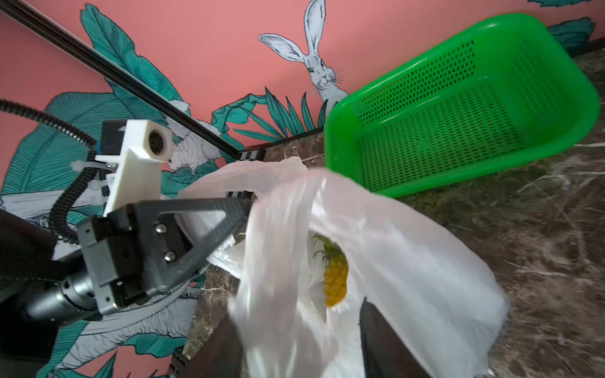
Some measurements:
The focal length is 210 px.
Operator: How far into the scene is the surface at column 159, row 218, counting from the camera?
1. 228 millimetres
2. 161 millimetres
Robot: 2
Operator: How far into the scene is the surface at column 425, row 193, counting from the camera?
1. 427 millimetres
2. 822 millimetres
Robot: 1
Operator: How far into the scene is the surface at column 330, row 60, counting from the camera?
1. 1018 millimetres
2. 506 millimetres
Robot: 2
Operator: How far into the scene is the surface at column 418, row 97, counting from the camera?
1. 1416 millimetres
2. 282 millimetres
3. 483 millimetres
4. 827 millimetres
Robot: 3
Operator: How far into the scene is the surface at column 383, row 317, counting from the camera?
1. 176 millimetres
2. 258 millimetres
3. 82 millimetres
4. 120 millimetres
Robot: 3
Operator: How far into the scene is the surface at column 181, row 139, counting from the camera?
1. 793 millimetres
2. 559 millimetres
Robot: 1
